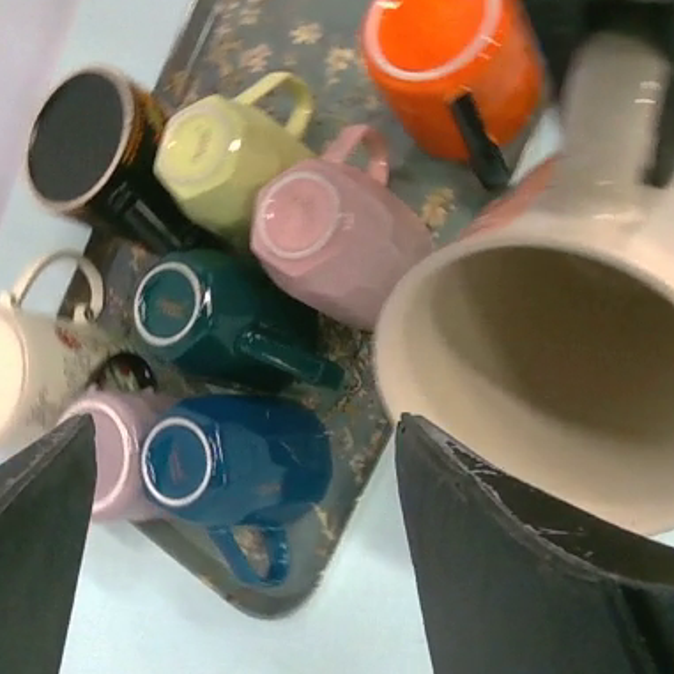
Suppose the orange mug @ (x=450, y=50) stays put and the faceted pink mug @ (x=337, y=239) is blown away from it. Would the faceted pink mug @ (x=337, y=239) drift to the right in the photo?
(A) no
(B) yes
A
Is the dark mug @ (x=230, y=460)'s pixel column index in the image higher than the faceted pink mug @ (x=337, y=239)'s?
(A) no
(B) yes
A
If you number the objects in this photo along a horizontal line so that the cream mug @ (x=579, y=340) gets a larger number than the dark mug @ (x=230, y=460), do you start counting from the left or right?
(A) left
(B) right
A
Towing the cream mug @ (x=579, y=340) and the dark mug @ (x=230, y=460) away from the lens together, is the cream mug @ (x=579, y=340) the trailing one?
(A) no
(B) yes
B
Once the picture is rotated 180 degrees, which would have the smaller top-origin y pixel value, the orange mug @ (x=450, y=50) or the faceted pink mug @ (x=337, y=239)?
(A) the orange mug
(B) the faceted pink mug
B
